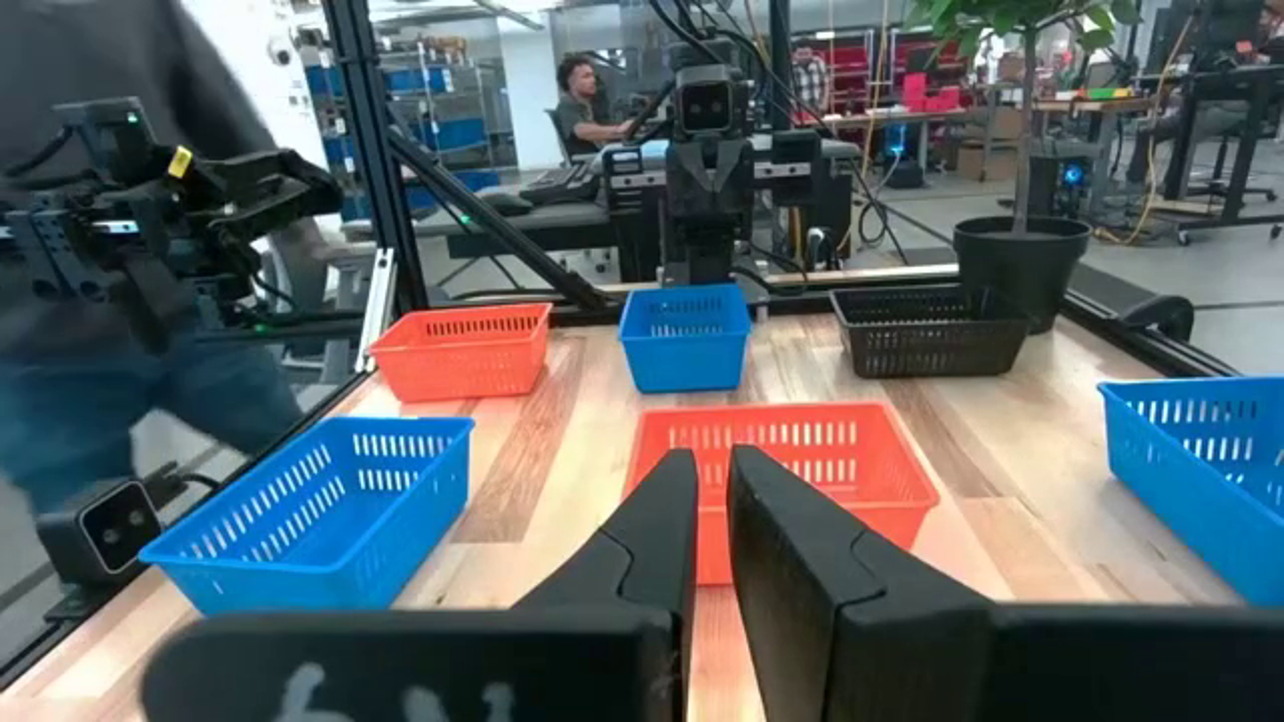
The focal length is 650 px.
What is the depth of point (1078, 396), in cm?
51.0
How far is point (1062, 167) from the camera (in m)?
3.997
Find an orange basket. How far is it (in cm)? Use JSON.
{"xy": [466, 351], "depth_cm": 57.9}
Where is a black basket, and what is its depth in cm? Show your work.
Location: (925, 329)
Edges: (846, 332), (1028, 328)
Size in pixels = sqrt((1028 - 846)^2 + (332 - 328)^2) = 182 px
Real size ≈ 14.9 cm
Distance = focal length * real size / size in pixels = 650 * 14.9 / 182 = 53.2 cm
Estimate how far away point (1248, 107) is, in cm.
363.0
